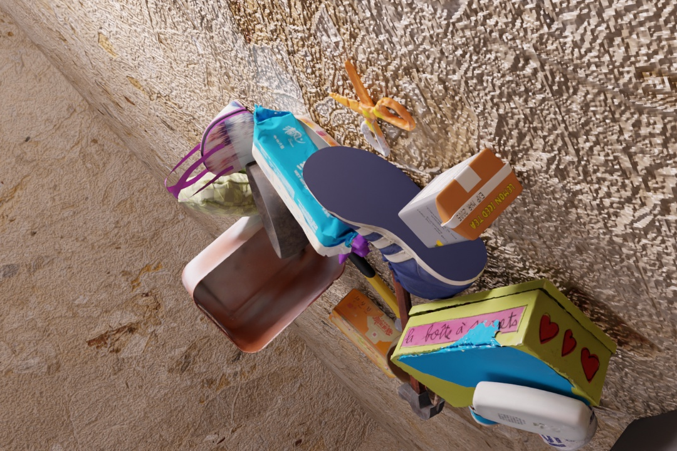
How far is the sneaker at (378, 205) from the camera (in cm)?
68.1
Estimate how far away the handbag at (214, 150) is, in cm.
89.0
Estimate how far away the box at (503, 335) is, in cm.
62.8
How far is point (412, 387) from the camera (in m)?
0.89
